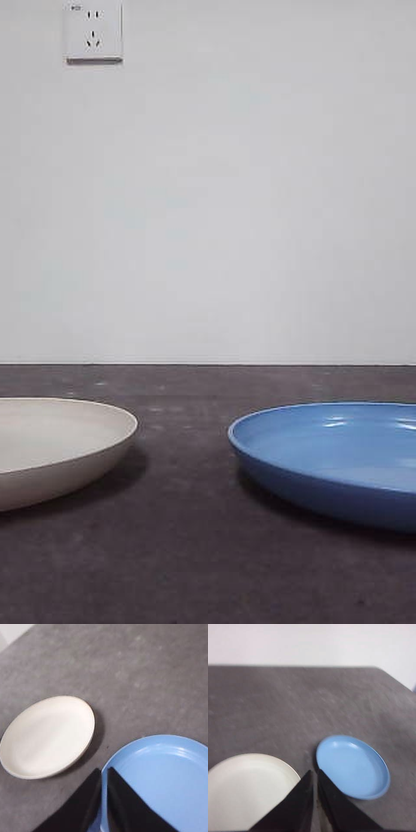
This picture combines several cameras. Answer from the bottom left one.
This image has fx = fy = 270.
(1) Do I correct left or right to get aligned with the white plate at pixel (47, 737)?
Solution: Looks like left.
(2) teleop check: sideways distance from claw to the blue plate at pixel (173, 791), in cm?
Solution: Probably 10.4cm to the right.
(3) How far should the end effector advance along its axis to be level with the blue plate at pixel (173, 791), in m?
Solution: The blue plate at pixel (173, 791): 0.229m.
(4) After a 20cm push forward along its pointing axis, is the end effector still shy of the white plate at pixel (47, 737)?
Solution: yes
